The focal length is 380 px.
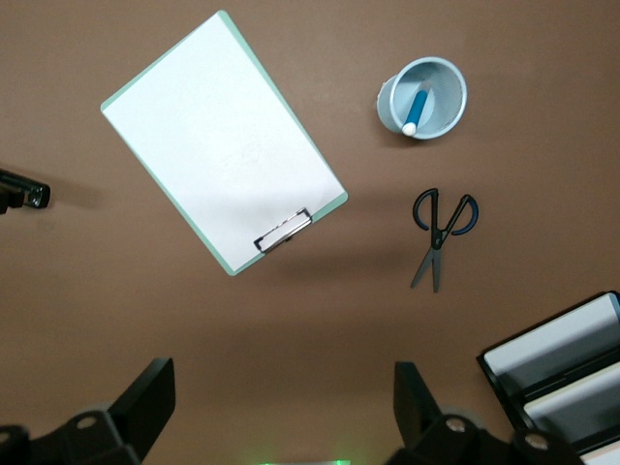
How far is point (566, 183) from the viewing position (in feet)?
1.80

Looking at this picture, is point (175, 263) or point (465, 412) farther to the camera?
point (465, 412)

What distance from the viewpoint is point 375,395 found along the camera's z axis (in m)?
0.64

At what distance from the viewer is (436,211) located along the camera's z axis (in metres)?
0.56

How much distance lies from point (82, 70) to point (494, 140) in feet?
1.93

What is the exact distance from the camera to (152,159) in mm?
543

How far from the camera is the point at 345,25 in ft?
1.64

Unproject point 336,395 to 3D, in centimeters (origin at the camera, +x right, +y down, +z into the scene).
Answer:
(4.2, 27.7, 64.1)

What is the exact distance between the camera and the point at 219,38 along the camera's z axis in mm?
503

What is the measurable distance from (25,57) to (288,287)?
489mm

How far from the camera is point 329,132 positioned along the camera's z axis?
0.53 metres

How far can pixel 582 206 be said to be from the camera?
1.833ft

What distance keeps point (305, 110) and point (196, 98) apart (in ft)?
0.51

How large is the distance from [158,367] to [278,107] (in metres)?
0.45

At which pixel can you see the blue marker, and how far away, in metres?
[417, 108], 0.459 metres

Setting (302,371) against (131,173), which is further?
(302,371)

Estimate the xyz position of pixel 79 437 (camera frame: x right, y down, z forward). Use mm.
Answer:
(-62, 54, 99)

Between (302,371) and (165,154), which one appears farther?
(302,371)
